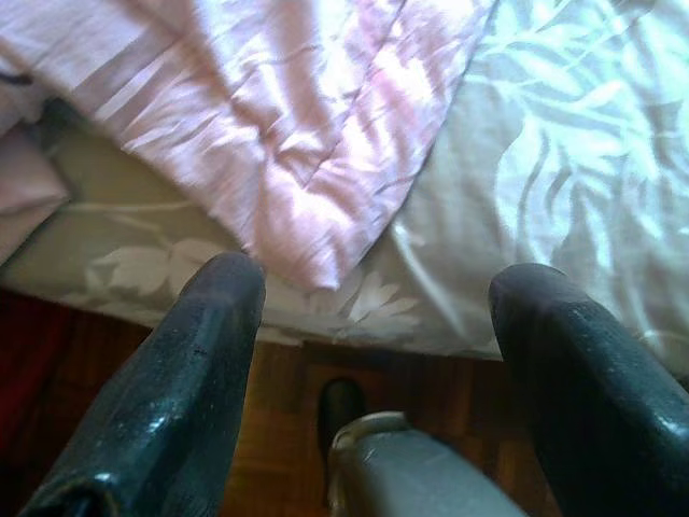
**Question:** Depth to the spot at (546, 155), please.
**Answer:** Maybe 0.246 m.

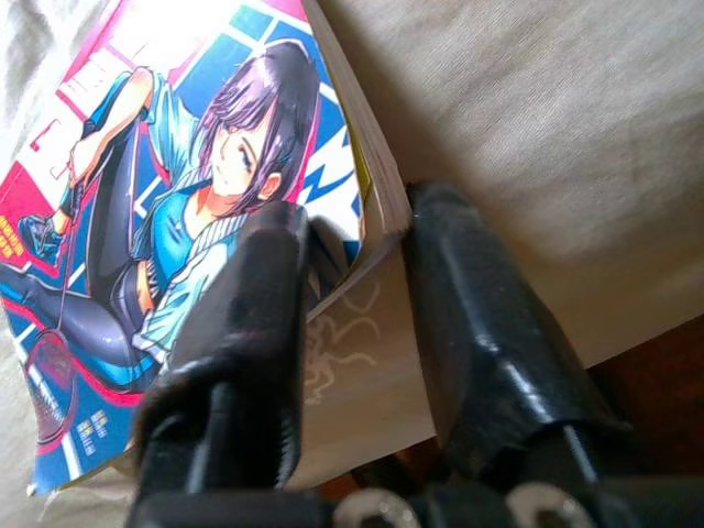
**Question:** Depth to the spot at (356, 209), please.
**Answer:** Maybe 0.094 m.

